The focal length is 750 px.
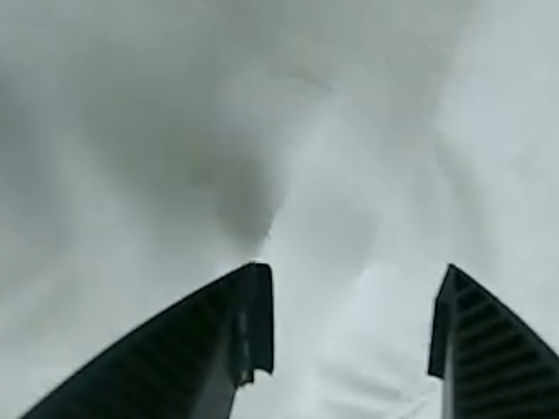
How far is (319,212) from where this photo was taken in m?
0.157

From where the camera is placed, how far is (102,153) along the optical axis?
149 mm

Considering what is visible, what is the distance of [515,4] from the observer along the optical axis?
0.144 m

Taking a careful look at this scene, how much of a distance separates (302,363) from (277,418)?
0.015m

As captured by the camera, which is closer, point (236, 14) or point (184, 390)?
point (184, 390)

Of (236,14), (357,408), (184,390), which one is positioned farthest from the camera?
(357,408)

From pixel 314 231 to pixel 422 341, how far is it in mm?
38

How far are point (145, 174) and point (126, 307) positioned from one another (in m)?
0.030

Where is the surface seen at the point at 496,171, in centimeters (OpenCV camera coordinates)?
(4.6, -0.8, 15.7)

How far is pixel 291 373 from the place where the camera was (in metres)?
0.172

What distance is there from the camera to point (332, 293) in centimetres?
16.5

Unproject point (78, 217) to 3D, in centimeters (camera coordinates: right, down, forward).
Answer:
(-4.1, 0.2, 15.3)

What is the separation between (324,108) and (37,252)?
0.066m

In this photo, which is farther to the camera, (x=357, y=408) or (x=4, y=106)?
(x=357, y=408)

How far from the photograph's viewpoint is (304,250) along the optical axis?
161 millimetres

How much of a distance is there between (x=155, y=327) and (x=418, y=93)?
0.234 ft

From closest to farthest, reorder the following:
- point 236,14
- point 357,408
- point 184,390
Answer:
1. point 184,390
2. point 236,14
3. point 357,408

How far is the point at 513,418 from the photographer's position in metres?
0.093

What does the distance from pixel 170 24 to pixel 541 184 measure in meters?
0.084

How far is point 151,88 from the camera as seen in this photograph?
145mm

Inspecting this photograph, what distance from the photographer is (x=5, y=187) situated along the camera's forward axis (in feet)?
0.493

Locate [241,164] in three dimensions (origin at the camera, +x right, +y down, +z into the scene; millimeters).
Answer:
(-8, -9, 152)

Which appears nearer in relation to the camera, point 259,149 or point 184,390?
point 184,390
